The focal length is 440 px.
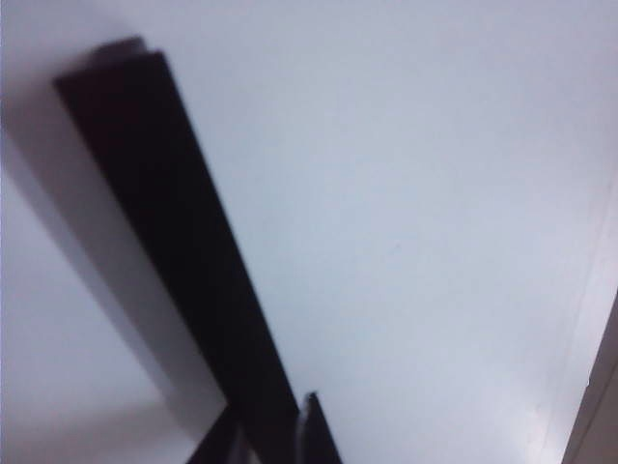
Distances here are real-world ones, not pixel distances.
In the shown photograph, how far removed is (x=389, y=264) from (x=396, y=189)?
0.021 metres

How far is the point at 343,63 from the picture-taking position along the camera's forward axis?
80mm

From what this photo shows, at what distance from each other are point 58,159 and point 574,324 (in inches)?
6.21

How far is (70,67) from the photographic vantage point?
0.072 meters

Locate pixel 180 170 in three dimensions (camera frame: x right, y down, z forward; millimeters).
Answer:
(-25, -11, 79)

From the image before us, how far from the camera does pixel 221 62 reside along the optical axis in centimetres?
7.4

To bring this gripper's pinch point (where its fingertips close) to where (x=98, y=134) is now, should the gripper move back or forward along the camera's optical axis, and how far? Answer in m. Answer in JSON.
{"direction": "back", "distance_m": 0.021}

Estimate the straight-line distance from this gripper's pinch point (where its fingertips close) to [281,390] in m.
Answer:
0.017

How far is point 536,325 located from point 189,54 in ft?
0.431

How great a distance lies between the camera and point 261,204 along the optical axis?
0.090m

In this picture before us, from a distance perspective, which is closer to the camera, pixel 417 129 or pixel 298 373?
pixel 417 129

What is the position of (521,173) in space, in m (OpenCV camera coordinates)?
(0.050, -0.015, 0.107)

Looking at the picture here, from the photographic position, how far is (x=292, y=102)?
0.266ft

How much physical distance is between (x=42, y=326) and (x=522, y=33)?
0.115m

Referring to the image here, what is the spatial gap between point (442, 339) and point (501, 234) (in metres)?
0.038

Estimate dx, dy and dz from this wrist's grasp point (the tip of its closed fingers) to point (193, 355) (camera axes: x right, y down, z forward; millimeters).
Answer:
(-20, -9, 10)

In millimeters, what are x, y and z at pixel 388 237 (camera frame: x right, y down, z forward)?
(17, 1, 105)

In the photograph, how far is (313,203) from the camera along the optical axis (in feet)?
0.309

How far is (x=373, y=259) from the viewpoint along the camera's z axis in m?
0.107

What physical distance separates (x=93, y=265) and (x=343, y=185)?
0.053 metres

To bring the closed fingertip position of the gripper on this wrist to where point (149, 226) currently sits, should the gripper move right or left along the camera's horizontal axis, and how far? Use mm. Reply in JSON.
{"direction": "left", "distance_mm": 22}

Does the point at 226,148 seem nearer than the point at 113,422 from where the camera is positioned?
Yes

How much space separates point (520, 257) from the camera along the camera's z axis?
0.407 feet

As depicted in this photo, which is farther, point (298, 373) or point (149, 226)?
point (298, 373)

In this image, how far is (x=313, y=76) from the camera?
0.261ft
